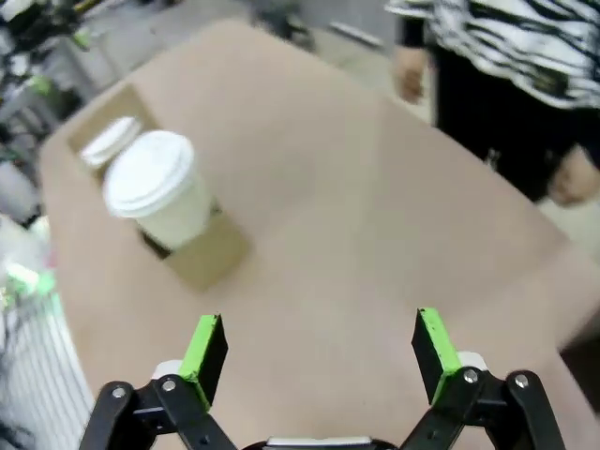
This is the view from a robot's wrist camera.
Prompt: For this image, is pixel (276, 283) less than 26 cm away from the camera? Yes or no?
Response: No.

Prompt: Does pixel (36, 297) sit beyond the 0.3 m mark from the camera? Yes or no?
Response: Yes.

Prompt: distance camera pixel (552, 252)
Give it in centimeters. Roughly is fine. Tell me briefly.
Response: The camera is separated from pixel (552, 252) by 34 cm.

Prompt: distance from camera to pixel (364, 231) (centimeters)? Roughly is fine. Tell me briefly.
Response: The camera sees pixel (364, 231) at a depth of 40 cm.

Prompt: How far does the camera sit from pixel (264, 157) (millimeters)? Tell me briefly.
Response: The estimated depth of pixel (264, 157) from the camera is 489 mm.

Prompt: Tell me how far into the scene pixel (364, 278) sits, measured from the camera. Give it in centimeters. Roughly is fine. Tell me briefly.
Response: Measured from the camera, pixel (364, 278) is 37 cm away.

